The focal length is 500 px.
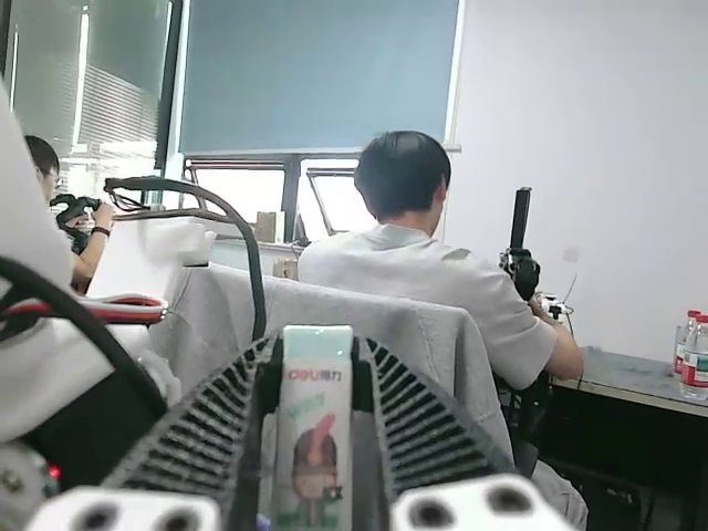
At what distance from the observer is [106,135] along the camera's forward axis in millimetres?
2780

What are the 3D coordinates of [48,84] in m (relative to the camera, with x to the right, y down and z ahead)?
(-1.491, -0.882, 2.505)

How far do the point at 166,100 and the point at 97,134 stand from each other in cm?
46.2

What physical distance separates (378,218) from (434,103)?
1.35 meters

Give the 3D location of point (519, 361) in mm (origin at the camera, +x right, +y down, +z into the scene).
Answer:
(291, 168, 849)

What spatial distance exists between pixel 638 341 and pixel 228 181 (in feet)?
7.05

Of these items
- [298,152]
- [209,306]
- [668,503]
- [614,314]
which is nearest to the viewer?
[209,306]

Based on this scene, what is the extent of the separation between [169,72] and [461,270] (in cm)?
272.6

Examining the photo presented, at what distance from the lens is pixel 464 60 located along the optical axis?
2039mm

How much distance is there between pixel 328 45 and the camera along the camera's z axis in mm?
2405

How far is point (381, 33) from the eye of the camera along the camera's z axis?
2250 mm

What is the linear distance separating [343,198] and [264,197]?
2.629ft

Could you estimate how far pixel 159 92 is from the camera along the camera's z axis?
2979 millimetres

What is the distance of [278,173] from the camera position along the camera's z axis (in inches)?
104.41

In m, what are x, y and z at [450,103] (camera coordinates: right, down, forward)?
(0.428, -0.654, 2.076)

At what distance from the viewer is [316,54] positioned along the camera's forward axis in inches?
96.01

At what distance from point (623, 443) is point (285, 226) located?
5.812 ft

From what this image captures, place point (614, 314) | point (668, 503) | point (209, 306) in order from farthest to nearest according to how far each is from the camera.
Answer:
point (614, 314)
point (668, 503)
point (209, 306)

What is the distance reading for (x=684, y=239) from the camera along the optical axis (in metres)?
1.63

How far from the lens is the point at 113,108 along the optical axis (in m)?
2.79

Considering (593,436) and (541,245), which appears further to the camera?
(541,245)

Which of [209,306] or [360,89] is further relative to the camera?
[360,89]

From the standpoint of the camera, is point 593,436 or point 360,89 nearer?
point 593,436
